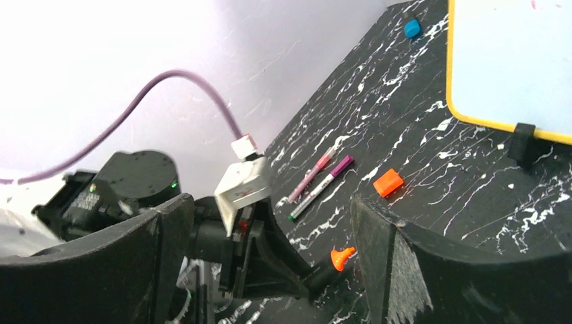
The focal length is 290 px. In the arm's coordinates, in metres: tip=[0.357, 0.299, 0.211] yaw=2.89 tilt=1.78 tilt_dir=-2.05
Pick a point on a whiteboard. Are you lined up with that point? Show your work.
Whiteboard: pixel (512, 61)
Spot straight below the gripper: below the picture
Error right in the picture ≈ 0.171 m
Error up in the picture ≈ 0.137 m
Picture right, in the arm's axes = (cos(yaw), sin(yaw)) = (cos(2.89), sin(2.89)) = (-0.969, 0.249)
Picture up, in the arm's axes = (-sin(yaw), cos(yaw)) = (-0.249, -0.969)
Move = error right × picture right + error up × picture up = 0.171 × (-0.969, 0.249) + 0.137 × (-0.249, -0.969) = (-0.200, -0.090) m
Goal = tip + move = (0.357, 0.299) + (-0.200, -0.090) = (0.157, 0.209) m
Length of the move = √((-0.200)² + (-0.090)²) = 0.219 m
Lined up (within 0.02 m)? 0.219 ≥ 0.02, so no
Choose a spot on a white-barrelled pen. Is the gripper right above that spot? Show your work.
White-barrelled pen: pixel (322, 187)
Spot straight below the gripper: below the picture
Error right in the picture ≈ -0.080 m
Error up in the picture ≈ 0.253 m
Picture right, in the arm's axes = (cos(yaw), sin(yaw)) = (cos(2.89), sin(2.89)) = (-0.969, 0.249)
Picture up, in the arm's axes = (-sin(yaw), cos(yaw)) = (-0.249, -0.969)
Move = error right × picture right + error up × picture up = -0.080 × (-0.969, 0.249) + 0.253 × (-0.249, -0.969) = (0.015, -0.265) m
Goal = tip + move = (0.357, 0.299) + (0.015, -0.265) = (0.372, 0.034) m
Length of the move = √(0.015² + (-0.265)²) = 0.265 m
Lined up (within 0.02 m)? 0.265 ≥ 0.02, so no
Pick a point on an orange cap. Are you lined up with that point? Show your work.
Orange cap: pixel (388, 182)
Spot straight below the gripper: below the picture
Error right in the picture ≈ 0.017 m
Error up in the picture ≈ 0.168 m
Picture right, in the arm's axes = (cos(yaw), sin(yaw)) = (cos(2.89), sin(2.89)) = (-0.969, 0.249)
Picture up, in the arm's axes = (-sin(yaw), cos(yaw)) = (-0.249, -0.969)
Move = error right × picture right + error up × picture up = 0.017 × (-0.969, 0.249) + 0.168 × (-0.249, -0.969) = (-0.058, -0.159) m
Goal = tip + move = (0.357, 0.299) + (-0.058, -0.159) = (0.299, 0.140) m
Length of the move = √((-0.058)² + (-0.159)²) = 0.169 m
Lined up (within 0.02 m)? 0.169 ≥ 0.02, so no
